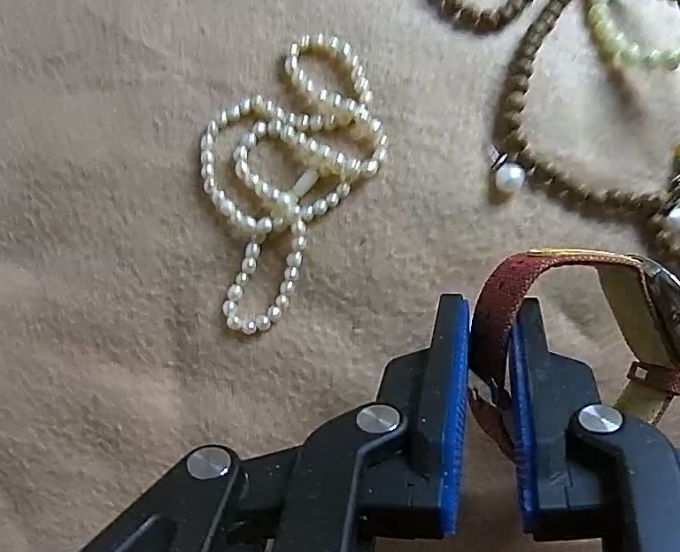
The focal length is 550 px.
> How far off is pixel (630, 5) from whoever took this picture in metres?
0.176 meters
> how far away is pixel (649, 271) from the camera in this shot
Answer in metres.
0.110 meters
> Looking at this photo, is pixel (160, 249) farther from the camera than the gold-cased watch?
yes
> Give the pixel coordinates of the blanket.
(537, 59)
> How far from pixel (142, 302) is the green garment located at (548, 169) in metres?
I'd need a view that shows the green garment, and this one doesn't.
